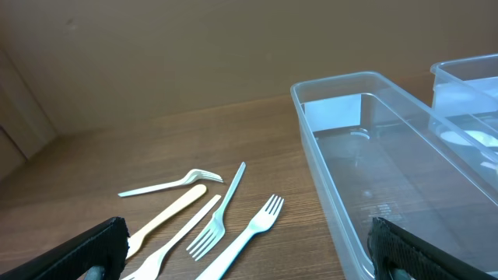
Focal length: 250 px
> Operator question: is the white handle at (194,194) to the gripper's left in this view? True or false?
true
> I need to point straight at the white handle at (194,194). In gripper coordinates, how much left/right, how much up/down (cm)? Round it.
left by 8 centimeters / down by 16 centimeters
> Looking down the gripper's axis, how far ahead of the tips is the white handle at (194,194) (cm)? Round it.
22 centimeters
